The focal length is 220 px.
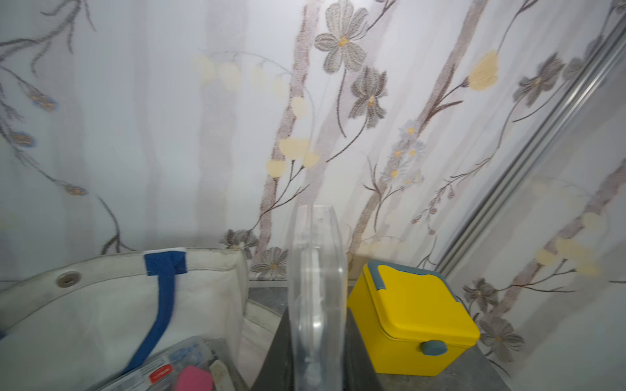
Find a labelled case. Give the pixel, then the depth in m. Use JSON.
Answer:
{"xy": [148, 375], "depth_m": 0.266}

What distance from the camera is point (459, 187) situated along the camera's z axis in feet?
2.005

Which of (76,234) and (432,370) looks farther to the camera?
(432,370)

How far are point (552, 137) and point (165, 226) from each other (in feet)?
3.011

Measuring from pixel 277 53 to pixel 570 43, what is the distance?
2.119ft

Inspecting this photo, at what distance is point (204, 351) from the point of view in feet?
1.047

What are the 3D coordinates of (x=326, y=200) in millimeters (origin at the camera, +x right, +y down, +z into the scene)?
(19, 14, 496)

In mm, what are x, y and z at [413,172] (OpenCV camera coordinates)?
(233, -48, 536)

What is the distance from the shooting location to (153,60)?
29.7 centimetres

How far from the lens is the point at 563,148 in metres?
0.548

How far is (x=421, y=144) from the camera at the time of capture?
50.2 centimetres

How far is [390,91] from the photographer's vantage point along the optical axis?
0.420m

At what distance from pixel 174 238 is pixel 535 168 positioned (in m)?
0.893

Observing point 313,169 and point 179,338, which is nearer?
point 179,338

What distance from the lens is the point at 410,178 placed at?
21.35 inches

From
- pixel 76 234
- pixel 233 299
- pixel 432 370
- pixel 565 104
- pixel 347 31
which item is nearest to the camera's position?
pixel 233 299

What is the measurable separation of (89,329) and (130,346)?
58 mm

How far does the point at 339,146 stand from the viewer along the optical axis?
0.444 m
